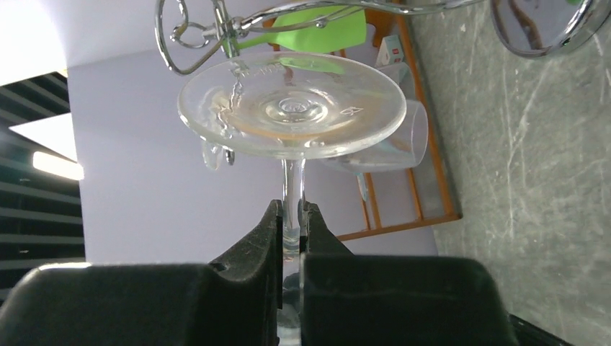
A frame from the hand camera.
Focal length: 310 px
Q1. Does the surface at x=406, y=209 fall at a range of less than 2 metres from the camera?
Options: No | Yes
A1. Yes

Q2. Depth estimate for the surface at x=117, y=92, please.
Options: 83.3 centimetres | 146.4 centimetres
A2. 83.3 centimetres

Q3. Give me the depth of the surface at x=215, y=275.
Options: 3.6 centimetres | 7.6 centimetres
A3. 3.6 centimetres

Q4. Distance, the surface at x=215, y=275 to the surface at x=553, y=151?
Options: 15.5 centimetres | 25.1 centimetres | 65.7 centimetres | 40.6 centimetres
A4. 40.6 centimetres

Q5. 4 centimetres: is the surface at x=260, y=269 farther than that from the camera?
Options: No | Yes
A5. Yes

